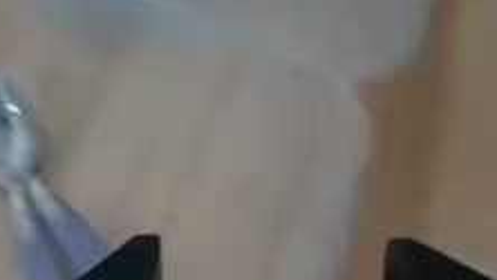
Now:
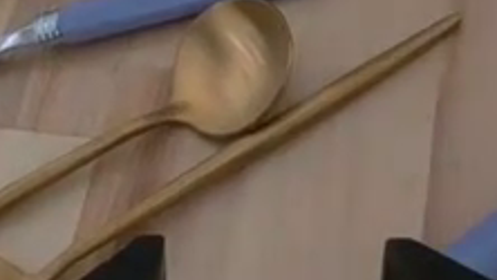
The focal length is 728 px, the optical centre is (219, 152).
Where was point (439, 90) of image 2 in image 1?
out of view
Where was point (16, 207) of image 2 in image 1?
out of view
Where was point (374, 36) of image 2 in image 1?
out of view
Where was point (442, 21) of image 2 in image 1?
out of view
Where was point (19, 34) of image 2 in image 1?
out of view
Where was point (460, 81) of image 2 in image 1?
out of view
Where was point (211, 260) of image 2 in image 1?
out of view
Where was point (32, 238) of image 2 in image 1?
out of view
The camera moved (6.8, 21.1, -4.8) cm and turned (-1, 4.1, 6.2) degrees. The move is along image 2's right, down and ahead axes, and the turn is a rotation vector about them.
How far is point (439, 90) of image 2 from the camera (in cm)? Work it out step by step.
Match in image 1: out of view, so can't triangulate
Depth by eye: about 20.1 cm
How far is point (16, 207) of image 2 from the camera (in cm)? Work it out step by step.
Match in image 1: out of view, so can't triangulate
Depth by eye: about 21.2 cm
